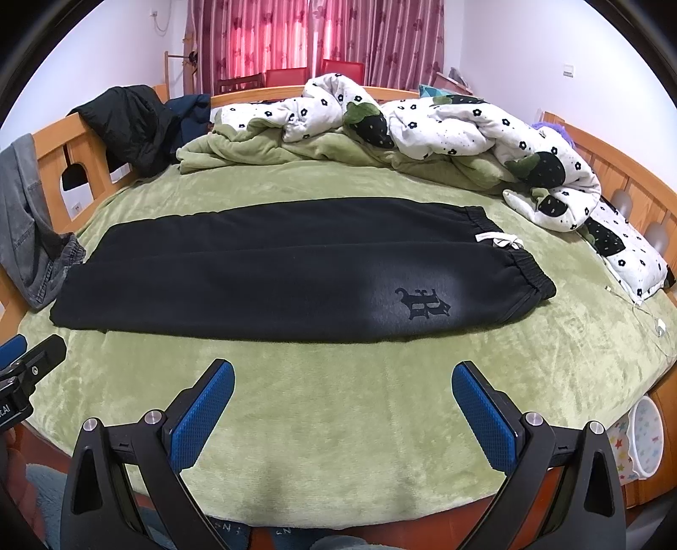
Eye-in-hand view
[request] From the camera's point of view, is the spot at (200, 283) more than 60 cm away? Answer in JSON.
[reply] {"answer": false}
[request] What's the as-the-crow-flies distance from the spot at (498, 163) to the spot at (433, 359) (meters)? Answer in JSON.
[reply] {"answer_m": 0.672}
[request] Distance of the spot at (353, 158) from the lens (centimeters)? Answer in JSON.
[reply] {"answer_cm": 74.1}
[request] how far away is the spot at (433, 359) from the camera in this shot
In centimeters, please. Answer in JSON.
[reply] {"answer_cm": 28.9}
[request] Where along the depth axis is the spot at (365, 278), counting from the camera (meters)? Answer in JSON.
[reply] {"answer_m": 0.351}
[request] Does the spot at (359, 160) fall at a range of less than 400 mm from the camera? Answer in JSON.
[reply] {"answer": false}
